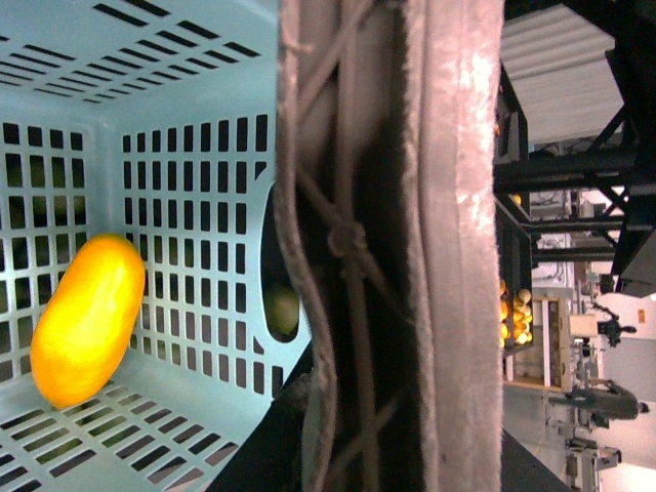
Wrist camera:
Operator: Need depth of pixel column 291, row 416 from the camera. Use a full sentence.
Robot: Pixel column 291, row 416 is at a depth of 67 millimeters.
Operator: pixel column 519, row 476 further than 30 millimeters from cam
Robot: Yes
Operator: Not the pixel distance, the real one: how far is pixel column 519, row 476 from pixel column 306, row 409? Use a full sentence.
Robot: The estimated distance from pixel column 306, row 409 to pixel column 519, row 476 is 33 millimeters.
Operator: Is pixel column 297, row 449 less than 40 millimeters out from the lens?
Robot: No
